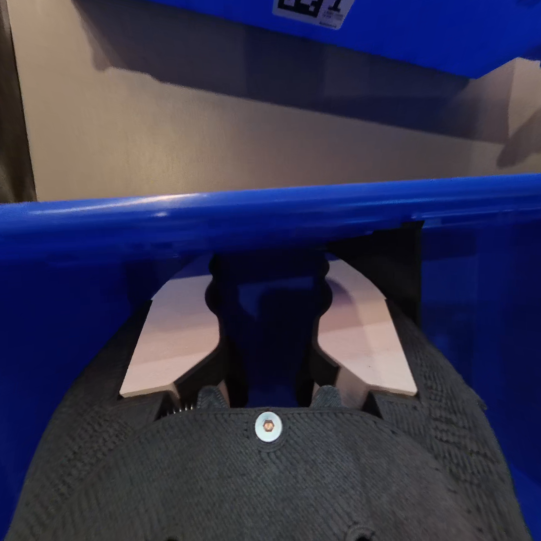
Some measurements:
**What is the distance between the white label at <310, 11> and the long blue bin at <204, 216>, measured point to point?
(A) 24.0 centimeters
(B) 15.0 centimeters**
B

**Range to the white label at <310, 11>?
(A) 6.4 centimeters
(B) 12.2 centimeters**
B

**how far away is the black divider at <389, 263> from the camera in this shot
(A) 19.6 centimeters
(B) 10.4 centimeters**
B

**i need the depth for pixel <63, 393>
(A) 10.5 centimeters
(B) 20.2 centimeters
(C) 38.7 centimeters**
A

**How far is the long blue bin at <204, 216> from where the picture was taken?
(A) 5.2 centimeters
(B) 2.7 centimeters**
A

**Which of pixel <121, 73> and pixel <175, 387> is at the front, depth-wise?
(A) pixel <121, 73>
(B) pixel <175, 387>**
B

